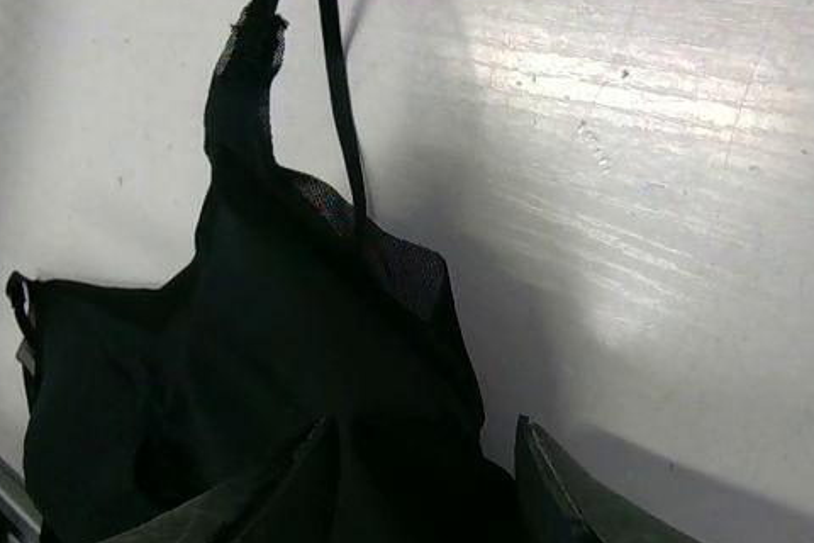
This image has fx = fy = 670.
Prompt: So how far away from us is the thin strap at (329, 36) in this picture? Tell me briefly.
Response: The thin strap at (329, 36) lies at roughly 8 inches from the camera.

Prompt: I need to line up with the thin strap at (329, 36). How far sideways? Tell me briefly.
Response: Laterally, the thin strap at (329, 36) lies away from the gripper tips by 1 inch left.

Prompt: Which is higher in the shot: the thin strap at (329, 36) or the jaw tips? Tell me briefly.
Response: The thin strap at (329, 36) is higher in the shot.

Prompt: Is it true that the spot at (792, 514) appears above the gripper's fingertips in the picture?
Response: No.

